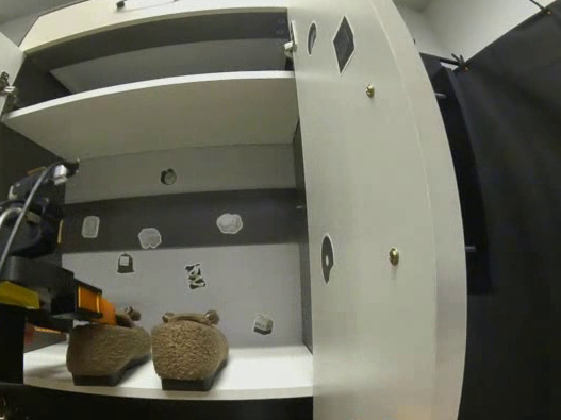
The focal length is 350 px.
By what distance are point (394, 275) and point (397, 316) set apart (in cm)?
2.1

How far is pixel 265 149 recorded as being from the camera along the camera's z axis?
2.337 feet

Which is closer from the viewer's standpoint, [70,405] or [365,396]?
[365,396]

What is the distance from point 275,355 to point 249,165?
0.425 meters

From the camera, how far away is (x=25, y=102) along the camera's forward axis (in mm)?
491

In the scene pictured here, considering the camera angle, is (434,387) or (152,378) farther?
(152,378)

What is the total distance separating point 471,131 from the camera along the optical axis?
0.950 meters

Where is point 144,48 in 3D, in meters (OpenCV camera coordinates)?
(-0.257, -0.380, 0.568)

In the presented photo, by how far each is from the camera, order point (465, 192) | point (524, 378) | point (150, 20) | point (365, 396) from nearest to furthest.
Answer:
point (365, 396) < point (150, 20) < point (524, 378) < point (465, 192)

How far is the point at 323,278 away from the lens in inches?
11.76

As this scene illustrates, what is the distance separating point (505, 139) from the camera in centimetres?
84.3

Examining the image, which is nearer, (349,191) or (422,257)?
(422,257)

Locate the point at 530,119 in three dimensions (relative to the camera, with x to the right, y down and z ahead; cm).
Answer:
(72.2, -34.2, 76.1)

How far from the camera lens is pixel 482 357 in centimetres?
72.3

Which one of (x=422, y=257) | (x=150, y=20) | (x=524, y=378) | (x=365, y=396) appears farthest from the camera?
(x=524, y=378)

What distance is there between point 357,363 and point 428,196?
13.8 cm

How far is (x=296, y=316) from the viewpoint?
2.049 ft

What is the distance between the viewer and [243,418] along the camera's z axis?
0.527 metres

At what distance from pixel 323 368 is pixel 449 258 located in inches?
9.23

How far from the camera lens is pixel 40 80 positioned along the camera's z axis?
0.534 m

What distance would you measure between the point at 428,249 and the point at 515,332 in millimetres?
870

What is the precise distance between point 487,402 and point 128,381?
913 millimetres

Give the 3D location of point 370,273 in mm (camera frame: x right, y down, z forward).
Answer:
(51, 39, 181)
